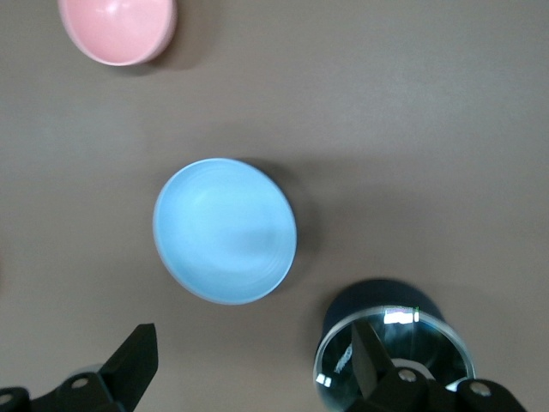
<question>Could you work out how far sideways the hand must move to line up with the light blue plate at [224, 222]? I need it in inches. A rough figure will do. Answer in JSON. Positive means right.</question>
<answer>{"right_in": -2}</answer>
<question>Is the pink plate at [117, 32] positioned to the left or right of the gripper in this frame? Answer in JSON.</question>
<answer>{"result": "left"}</answer>
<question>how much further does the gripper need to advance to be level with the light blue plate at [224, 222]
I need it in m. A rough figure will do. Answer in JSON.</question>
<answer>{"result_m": 0.30}</answer>
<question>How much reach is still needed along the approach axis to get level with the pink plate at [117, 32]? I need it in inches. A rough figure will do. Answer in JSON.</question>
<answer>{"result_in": 11}</answer>
